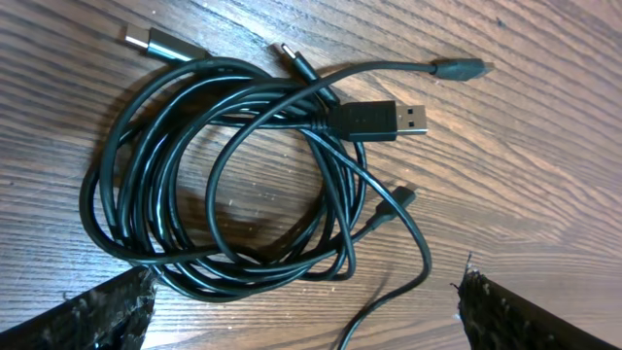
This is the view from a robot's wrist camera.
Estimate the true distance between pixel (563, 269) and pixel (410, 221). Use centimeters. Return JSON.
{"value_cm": 31.1}
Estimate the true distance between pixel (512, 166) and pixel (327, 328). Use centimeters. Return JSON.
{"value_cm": 19.1}
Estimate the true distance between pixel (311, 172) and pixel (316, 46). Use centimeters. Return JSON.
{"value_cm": 6.4}
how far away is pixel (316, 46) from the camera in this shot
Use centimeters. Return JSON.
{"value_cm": 14.9}
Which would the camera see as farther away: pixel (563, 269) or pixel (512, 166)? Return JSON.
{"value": "pixel (563, 269)"}
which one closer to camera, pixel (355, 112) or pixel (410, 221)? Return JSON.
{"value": "pixel (355, 112)"}
